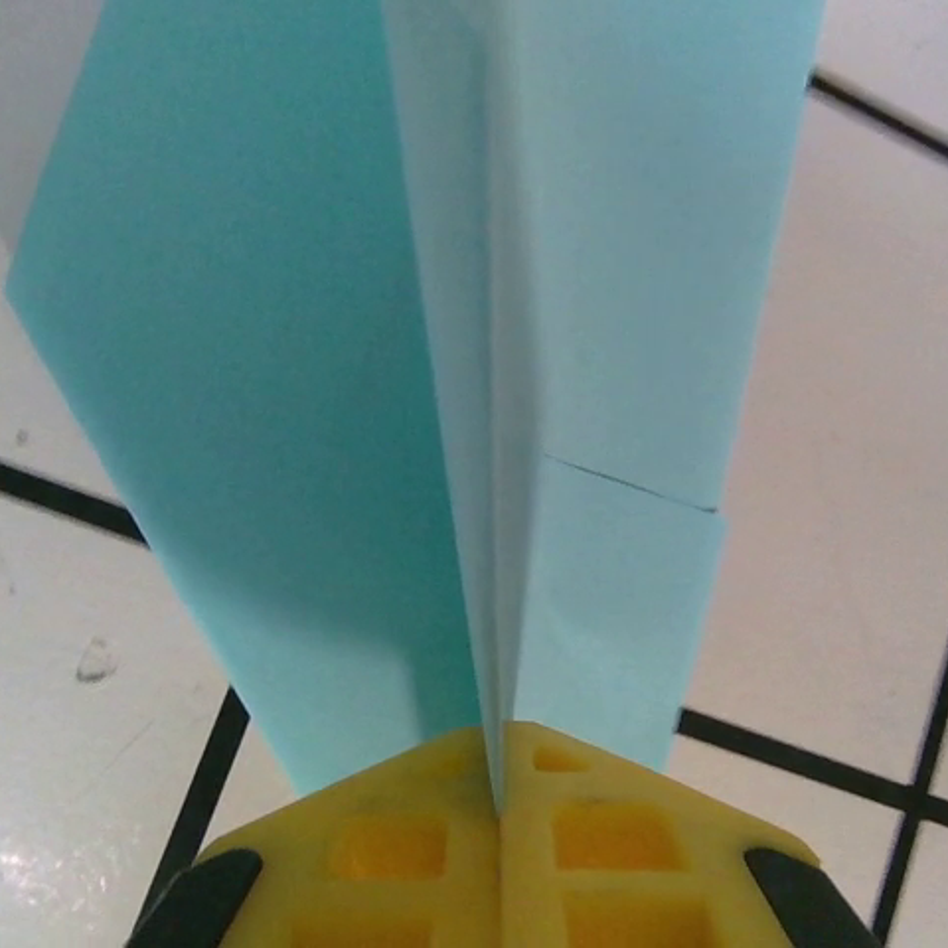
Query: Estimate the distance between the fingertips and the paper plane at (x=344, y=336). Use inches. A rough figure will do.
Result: 2
